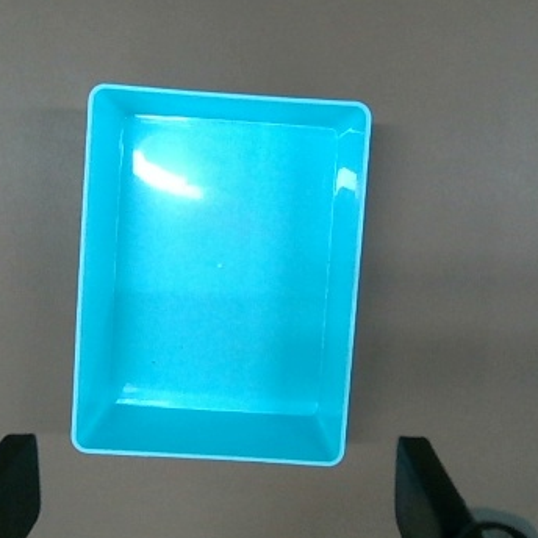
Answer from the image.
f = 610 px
Input: how much do we shift the wrist sideways to center the fingers on the container at (97, 285)
Give it in metres. Digits only. Use signs: + is right.
Output: -0.138
Input: Tell me how much farther the gripper must advance to line up with the container at (97, 285). Give it in metres. Digits only.
Output: 0.403
